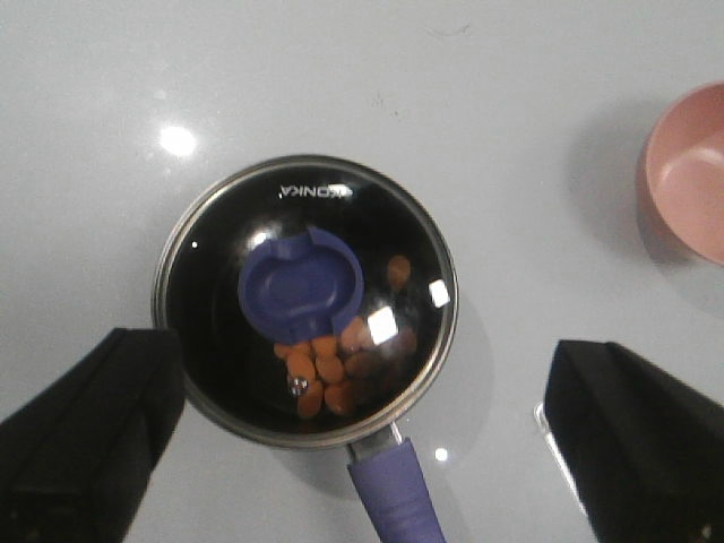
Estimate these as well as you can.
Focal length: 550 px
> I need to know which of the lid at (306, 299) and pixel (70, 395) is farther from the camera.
the lid at (306, 299)
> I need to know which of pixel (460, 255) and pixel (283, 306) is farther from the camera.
pixel (460, 255)
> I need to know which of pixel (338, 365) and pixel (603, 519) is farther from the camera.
pixel (338, 365)
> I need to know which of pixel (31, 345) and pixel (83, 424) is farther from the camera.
pixel (31, 345)
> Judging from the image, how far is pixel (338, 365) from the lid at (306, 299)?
54 mm
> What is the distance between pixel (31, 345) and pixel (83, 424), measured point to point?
380 mm
